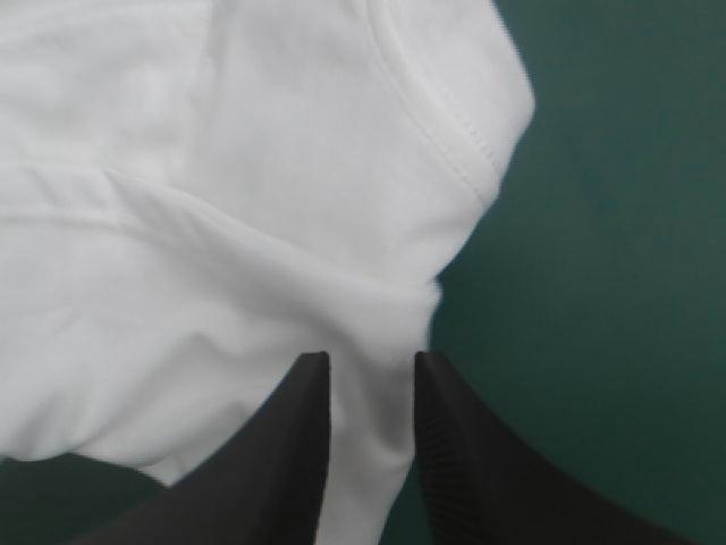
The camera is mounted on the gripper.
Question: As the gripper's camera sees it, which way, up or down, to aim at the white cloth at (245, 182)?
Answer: In the wrist camera image, pointing straight at the white cloth at (245, 182) requires the gripper to move up.

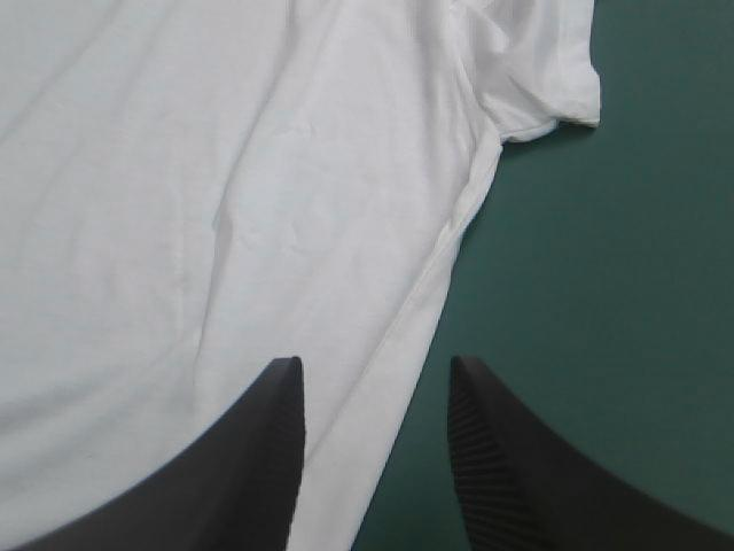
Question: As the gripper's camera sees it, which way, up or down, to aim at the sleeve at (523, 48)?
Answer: In the wrist camera image, pointing straight at the sleeve at (523, 48) requires the gripper to move up.

